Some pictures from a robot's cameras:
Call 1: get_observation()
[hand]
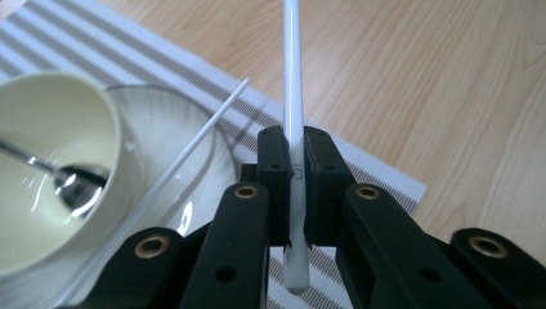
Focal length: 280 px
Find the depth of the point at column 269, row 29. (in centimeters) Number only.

26.9

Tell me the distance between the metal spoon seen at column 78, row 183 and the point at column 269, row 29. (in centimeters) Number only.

20.7

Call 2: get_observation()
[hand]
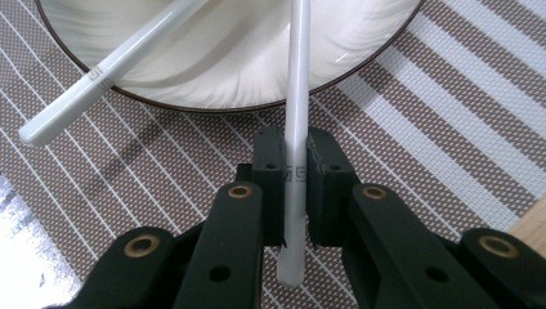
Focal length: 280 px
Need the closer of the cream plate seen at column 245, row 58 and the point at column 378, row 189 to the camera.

point at column 378, row 189

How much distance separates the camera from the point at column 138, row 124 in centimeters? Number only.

13.9

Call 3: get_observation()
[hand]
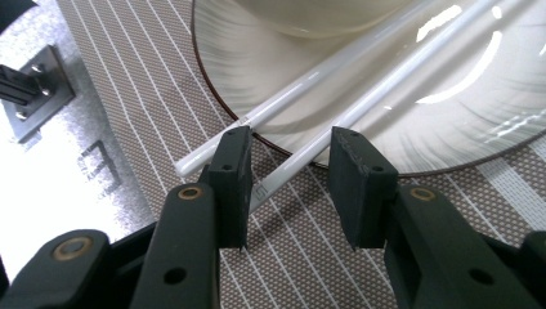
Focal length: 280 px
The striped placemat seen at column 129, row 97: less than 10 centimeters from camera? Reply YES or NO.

NO

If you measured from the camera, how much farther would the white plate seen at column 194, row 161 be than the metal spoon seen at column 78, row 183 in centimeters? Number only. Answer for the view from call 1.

3.4

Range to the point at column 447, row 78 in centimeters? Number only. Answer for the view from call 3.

12.9

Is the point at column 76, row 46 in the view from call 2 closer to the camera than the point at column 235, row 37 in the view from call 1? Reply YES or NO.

YES

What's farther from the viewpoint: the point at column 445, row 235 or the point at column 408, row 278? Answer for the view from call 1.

point at column 445, row 235

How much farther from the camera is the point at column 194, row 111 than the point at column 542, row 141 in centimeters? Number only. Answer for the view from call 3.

4.7

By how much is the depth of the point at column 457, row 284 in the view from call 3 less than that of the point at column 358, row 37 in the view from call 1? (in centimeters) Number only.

21.1

